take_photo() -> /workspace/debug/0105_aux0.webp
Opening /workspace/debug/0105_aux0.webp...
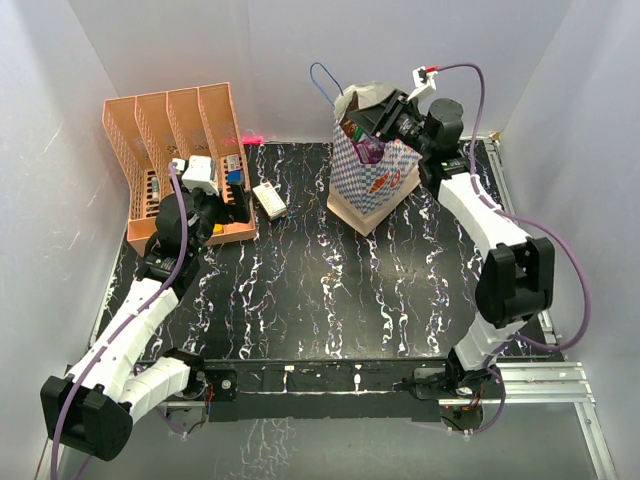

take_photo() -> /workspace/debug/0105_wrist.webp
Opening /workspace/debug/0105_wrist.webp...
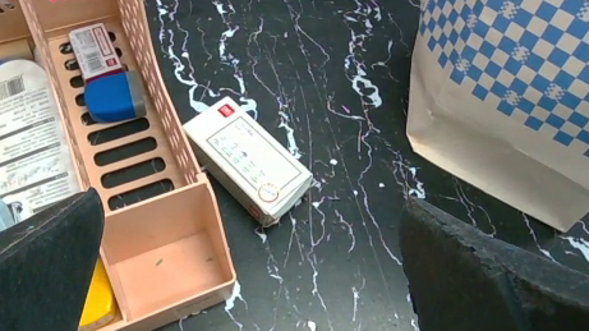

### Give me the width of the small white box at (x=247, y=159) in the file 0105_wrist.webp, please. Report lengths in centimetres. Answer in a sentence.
The breadth of the small white box at (x=247, y=159) in the file 0105_wrist.webp is about 5.9 cm.

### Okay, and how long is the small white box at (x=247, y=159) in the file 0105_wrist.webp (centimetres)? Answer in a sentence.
Based on the photo, the length of the small white box at (x=247, y=159) in the file 0105_wrist.webp is estimated at 11.9 cm.

